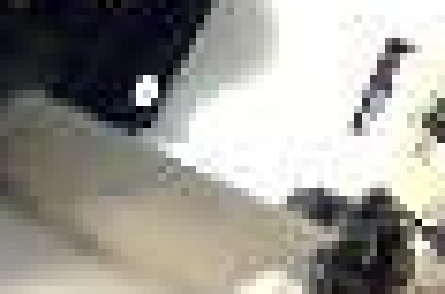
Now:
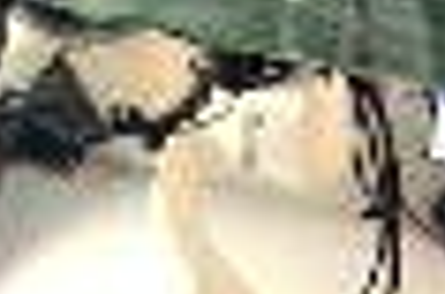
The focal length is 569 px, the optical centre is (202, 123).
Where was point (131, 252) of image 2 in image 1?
out of view
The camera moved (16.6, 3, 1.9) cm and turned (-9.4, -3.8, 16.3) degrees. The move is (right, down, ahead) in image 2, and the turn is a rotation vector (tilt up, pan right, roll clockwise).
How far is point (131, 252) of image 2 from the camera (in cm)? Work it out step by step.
Match in image 1: out of view, so can't triangulate
Depth: about 294.3 cm
